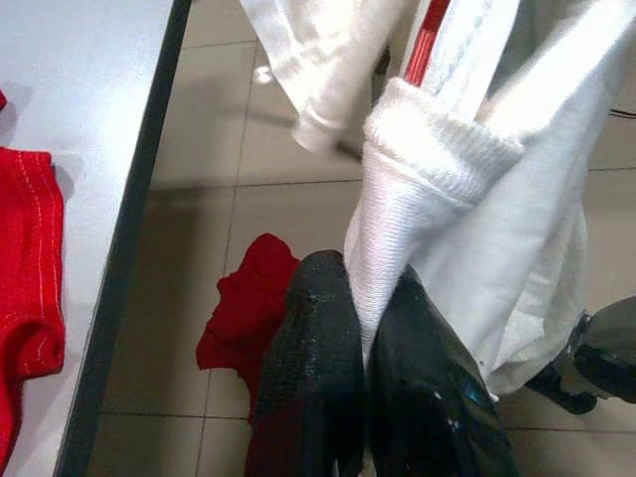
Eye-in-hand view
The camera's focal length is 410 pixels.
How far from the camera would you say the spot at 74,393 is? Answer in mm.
roughly 157 mm
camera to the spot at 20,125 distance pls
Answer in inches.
roughly 9.2 in
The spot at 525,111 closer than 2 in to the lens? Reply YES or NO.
NO
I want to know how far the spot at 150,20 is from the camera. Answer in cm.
roughly 25.9 cm
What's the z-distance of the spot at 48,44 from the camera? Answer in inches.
roughly 10.4 in
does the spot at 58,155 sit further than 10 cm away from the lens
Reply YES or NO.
YES
